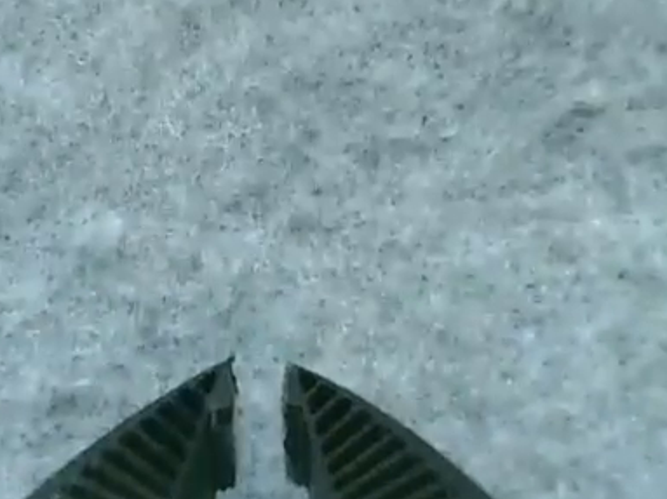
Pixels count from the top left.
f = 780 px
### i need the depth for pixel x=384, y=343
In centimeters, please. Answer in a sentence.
Pixel x=384, y=343 has a depth from the camera of 13.3 cm.

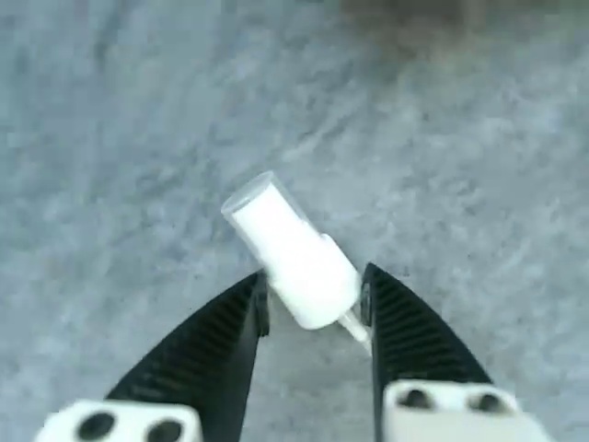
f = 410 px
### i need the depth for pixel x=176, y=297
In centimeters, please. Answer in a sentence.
Pixel x=176, y=297 has a depth from the camera of 13.8 cm.

